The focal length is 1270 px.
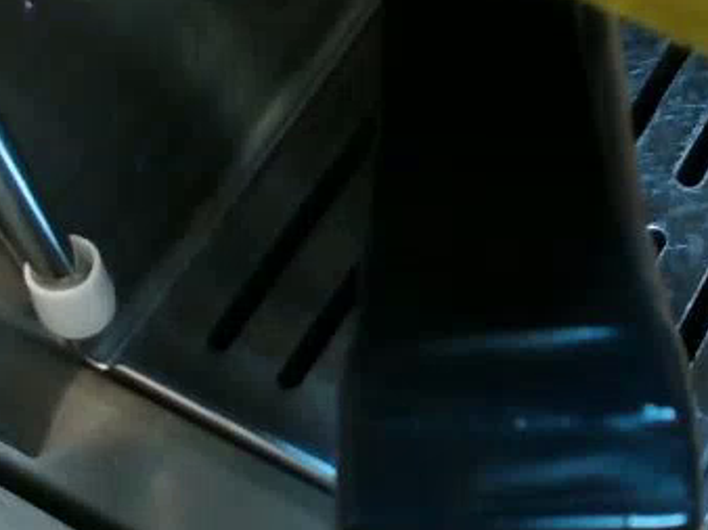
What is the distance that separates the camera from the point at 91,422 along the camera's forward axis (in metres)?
0.246

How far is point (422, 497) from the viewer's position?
8.7 centimetres

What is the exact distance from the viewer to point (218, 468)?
0.785 ft

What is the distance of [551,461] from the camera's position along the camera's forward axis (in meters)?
0.087

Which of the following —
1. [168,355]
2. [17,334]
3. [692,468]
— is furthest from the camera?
[168,355]

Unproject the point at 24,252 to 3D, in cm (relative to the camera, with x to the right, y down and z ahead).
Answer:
(-5.2, -0.2, 20.9)

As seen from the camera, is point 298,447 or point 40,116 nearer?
point 40,116

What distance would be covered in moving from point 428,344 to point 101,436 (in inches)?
6.45

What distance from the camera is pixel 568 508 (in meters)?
0.086

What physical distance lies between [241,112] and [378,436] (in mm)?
185

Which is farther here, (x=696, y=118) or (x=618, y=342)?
(x=696, y=118)

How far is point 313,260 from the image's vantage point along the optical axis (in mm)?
260

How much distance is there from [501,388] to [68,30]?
0.136 meters

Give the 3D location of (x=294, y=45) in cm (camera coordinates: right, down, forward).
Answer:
(-1.2, -4.6, 27.6)

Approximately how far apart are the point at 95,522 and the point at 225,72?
90 millimetres

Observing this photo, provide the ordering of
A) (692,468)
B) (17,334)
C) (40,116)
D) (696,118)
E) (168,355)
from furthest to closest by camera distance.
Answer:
(696,118) → (168,355) → (17,334) → (40,116) → (692,468)

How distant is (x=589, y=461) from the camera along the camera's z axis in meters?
0.087

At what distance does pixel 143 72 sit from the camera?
0.230 m

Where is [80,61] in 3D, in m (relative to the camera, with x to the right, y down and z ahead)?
(-0.043, -0.032, 0.213)

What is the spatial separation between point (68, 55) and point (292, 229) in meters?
0.069

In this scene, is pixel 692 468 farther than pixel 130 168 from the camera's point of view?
No

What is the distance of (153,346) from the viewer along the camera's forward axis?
0.251 metres
